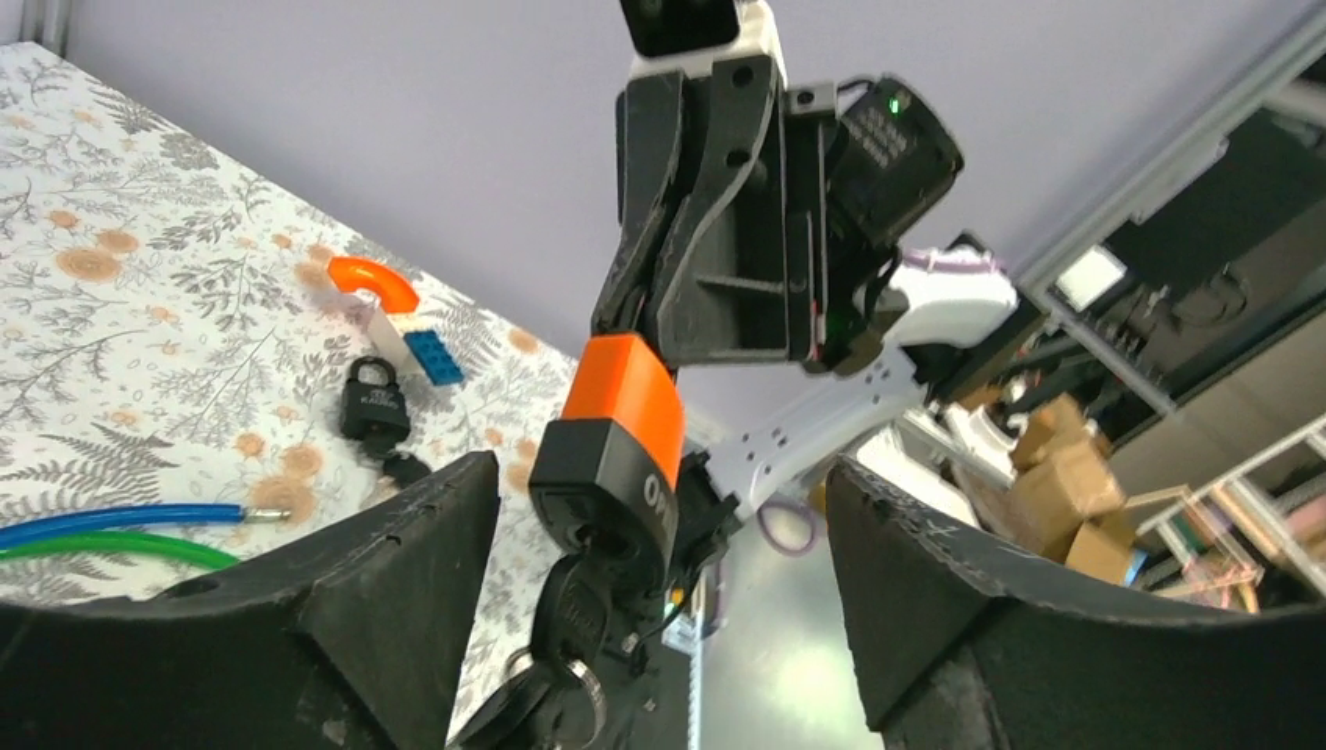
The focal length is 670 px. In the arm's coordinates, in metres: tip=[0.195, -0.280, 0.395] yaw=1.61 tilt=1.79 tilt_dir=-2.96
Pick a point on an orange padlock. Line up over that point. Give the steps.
Orange padlock: pixel (621, 410)
Spot straight below the gripper: (656, 466)
Gap right in the picture ≈ -0.016 m
Gap up in the picture ≈ -0.004 m
Picture right, in the arm's axes = (cos(yaw), sin(yaw)) = (cos(1.61), sin(1.61)) = (-0.039, 0.999)
Picture up, in the arm's axes = (-sin(yaw), cos(yaw)) = (-0.999, -0.039)
Move = gap right × picture right + gap up × picture up = -0.016 × (-0.039, 0.999) + (-0.004) × (-0.999, -0.039) = (0.005, -0.016) m
New position = tip + move = (0.195, -0.280) + (0.005, -0.016) = (0.200, -0.296) m
Distance to move = √(0.005² + (-0.016)²) = 0.017 m
Already lined up (within 0.02 m)? 0.017 < 0.02, so yes
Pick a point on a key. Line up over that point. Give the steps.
Key: pixel (576, 600)
Spot straight below the gripper: (656, 466)
Gap right in the picture ≈ -0.007 m
Gap up in the picture ≈ -0.028 m
Picture right, in the arm's axes = (cos(yaw), sin(yaw)) = (cos(1.61), sin(1.61)) = (-0.039, 0.999)
Picture up, in the arm's axes = (-sin(yaw), cos(yaw)) = (-0.999, -0.039)
Move = gap right × picture right + gap up × picture up = -0.007 × (-0.039, 0.999) + (-0.028) × (-0.999, -0.039) = (0.028, -0.006) m
New position = tip + move = (0.195, -0.280) + (0.028, -0.006) = (0.223, -0.286) m
Distance to move = √(0.028² + (-0.006)²) = 0.029 m
Already lined up (within 0.02 m)? 0.029 ≥ 0.02, so no
